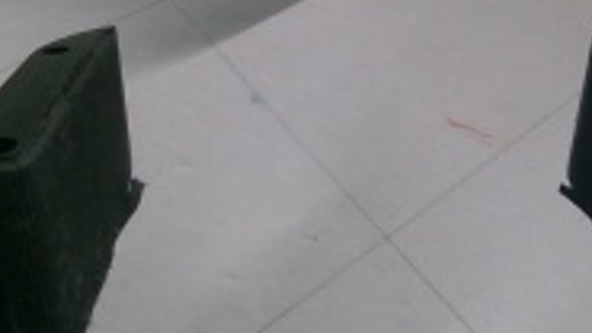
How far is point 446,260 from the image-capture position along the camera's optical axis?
6.44 inches

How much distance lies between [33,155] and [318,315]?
90mm

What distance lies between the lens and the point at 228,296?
152mm

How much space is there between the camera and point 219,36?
19.2cm

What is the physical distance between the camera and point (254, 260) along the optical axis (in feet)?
0.515

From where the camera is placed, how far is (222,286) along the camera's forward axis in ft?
0.500

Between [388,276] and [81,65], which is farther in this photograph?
[388,276]

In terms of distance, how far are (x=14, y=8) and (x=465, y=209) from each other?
0.428 ft

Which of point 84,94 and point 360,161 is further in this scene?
point 360,161

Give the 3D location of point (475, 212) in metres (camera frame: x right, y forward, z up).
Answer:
(0.045, 0.172, -0.011)

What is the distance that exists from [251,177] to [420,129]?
48 mm

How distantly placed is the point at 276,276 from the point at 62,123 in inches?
3.23

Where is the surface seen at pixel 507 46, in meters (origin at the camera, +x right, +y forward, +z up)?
(0.063, 0.205, 0.036)

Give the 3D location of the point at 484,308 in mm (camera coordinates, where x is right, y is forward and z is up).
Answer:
(43, 158, -32)

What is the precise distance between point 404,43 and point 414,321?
0.274 ft

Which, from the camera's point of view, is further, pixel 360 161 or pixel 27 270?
pixel 360 161

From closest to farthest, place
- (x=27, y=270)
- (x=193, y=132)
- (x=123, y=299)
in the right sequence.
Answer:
(x=27, y=270) → (x=123, y=299) → (x=193, y=132)

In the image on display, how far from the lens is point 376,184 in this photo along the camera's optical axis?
0.172 meters

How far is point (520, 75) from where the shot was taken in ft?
0.653

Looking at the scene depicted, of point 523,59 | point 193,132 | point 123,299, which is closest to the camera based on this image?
point 123,299

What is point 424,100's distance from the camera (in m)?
0.189

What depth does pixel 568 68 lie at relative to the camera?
0.203 metres

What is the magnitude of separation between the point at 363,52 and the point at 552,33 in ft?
0.204
